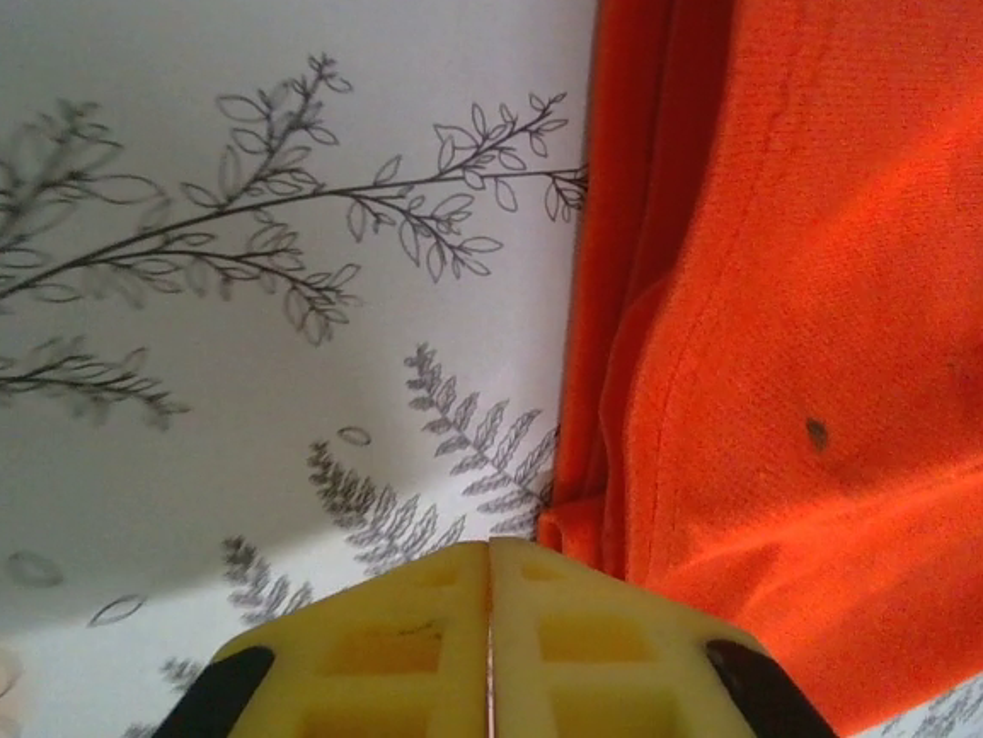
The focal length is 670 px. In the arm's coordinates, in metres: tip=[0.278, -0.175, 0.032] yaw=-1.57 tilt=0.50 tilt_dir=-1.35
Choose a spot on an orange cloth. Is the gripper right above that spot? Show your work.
Orange cloth: at (787, 455)
Spot straight below the gripper: (440, 511)
Gap right in the picture ≈ 0.063 m
Gap up in the picture ≈ 0.000 m
Picture right, in the arm's axes = (cos(yaw), sin(yaw)) = (cos(-1.57), sin(-1.57)) = (0.001, -1.000)
Picture up, in the arm's axes = (-sin(yaw), cos(yaw)) = (1.000, 0.001)
Move = gap right × picture right + gap up × picture up = 0.063 × (0.001, -1.000) + 0.000 × (1.000, 0.001) = (0.000, -0.063) m
Target = tip + move = (0.278, -0.175) + (0.000, -0.063) = (0.278, -0.238) m
Length of the move = √(0.000² + (-0.063)²) = 0.063 m
Lined up (within 0.02 m)? 0.063 ≥ 0.02, so no
